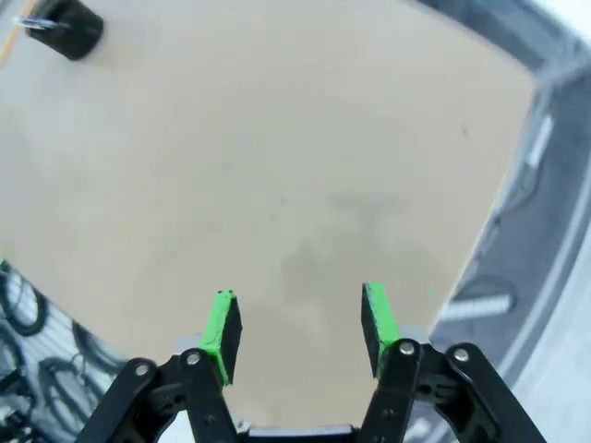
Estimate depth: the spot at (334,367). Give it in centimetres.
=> 37.4 cm
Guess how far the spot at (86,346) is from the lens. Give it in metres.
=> 0.538 m
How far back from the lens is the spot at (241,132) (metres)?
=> 0.367 m
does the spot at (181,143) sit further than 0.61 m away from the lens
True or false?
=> False
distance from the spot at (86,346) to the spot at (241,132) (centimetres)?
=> 51.7 cm
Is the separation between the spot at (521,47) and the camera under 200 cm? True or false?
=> True
